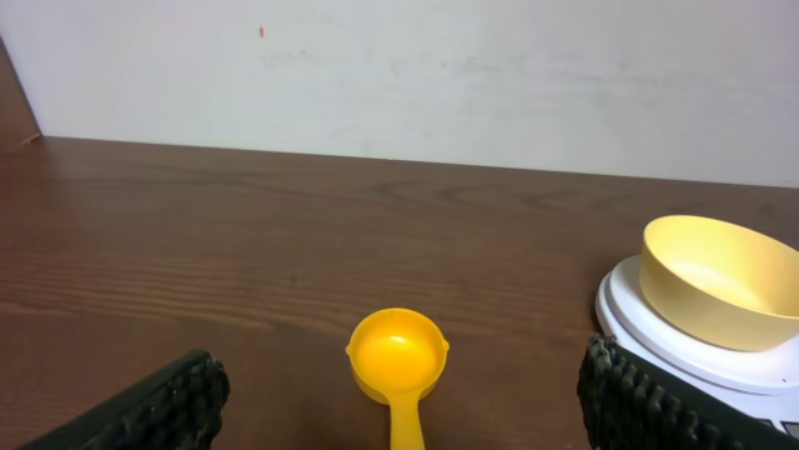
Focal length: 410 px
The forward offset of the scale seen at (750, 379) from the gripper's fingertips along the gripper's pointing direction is 4.6 inches.
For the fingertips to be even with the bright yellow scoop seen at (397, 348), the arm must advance 5.7 inches.
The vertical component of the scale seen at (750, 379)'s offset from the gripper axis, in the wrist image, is 5.1 inches down.
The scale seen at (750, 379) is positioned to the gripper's right.
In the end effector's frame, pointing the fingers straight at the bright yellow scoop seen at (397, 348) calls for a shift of 0.1 inches left and 5.0 inches down.
